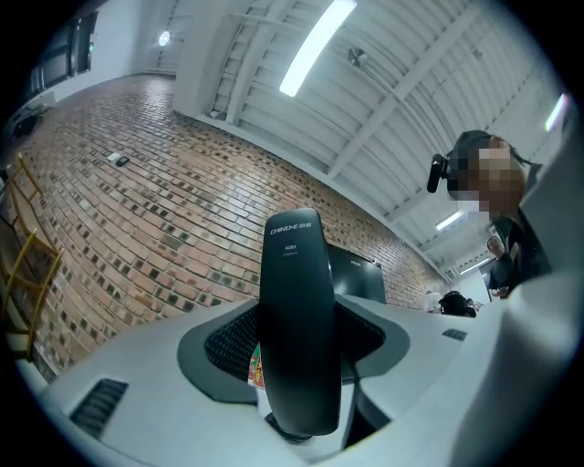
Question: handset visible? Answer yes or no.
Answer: yes

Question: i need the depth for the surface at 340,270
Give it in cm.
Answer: 45.8

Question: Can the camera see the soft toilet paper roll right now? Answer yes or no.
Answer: no

